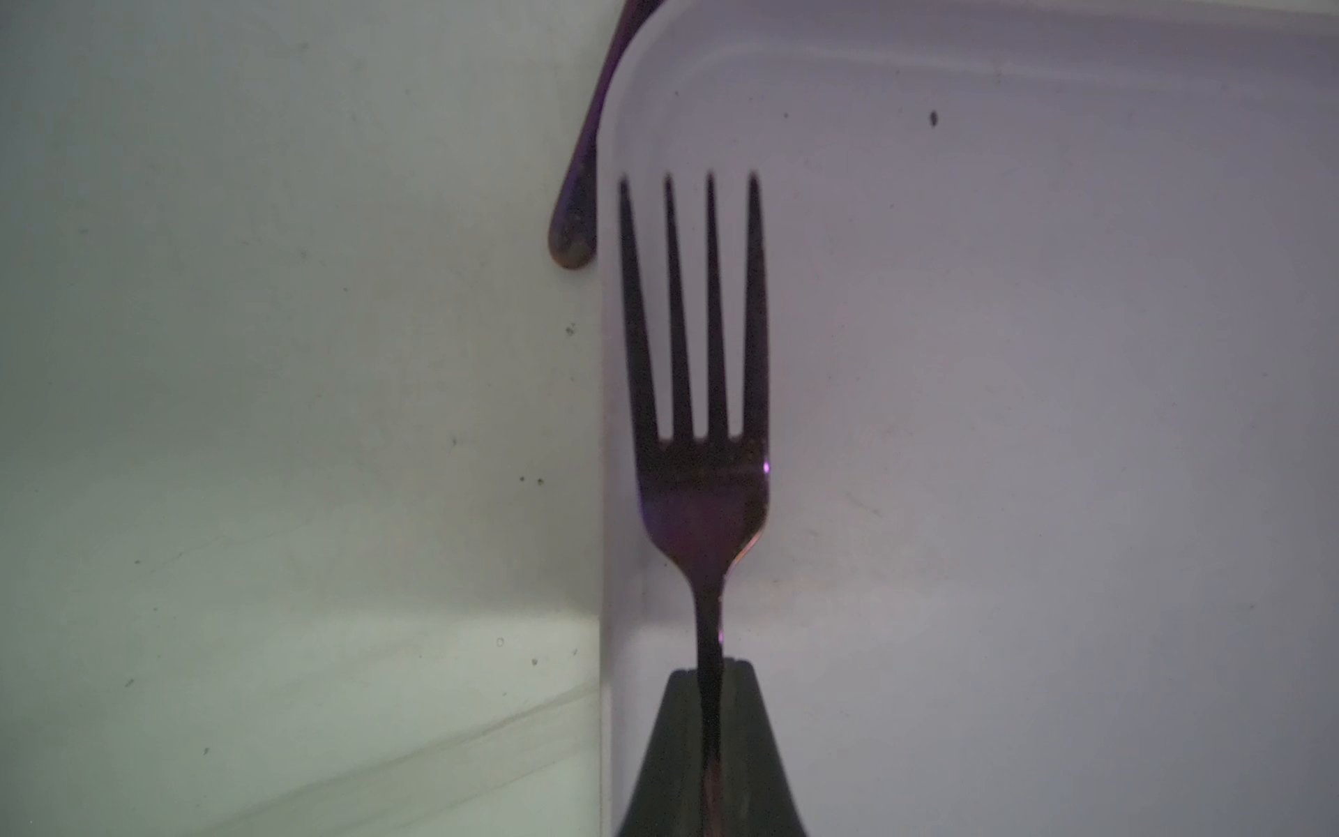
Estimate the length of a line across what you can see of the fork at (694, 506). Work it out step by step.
True size ~ 2.3 cm
Opposite edges: (641, 509), (768, 503)
Size in pixels = sqrt((768 - 641)**2 + (509 - 503)**2) = 127 px
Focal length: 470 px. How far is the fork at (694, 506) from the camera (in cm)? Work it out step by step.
Depth = focal length * true size / size in pixels = 470 * 2.3 / 127 = 8.5 cm
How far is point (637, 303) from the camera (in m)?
0.10
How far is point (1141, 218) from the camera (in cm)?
11.2
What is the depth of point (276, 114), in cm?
9.8
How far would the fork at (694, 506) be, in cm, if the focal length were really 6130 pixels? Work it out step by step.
Depth = focal length * true size / size in pixels = 6130 * 2.3 / 127 = 111.0 cm
